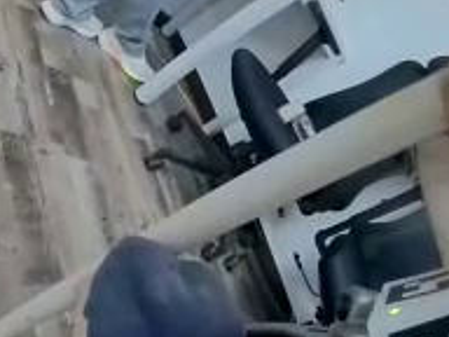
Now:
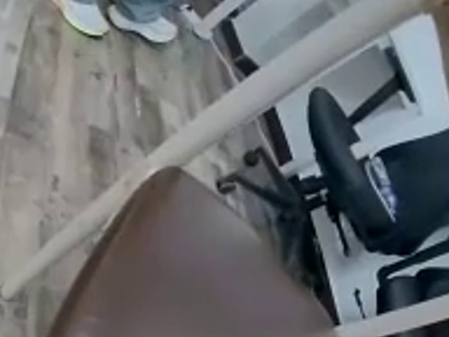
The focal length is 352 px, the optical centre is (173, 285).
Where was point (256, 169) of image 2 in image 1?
[181, 135]
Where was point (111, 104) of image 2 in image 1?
[19, 99]
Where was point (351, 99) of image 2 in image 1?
[274, 55]
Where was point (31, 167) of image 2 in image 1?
out of view
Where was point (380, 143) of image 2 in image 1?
[305, 97]
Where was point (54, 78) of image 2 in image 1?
out of view
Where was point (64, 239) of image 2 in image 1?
[14, 325]
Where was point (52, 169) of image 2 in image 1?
out of view
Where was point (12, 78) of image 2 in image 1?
out of view
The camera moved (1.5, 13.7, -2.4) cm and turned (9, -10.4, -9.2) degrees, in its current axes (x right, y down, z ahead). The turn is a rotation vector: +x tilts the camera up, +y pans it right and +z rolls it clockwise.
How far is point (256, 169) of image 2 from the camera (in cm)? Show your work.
Same point in image 1: (181, 135)
Lens distortion: too large to triangulate
Depth ~ 147.9 cm
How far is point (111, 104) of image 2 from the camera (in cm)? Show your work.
Same point in image 1: (19, 99)
Lens distortion: too large to triangulate
Depth ~ 94.3 cm
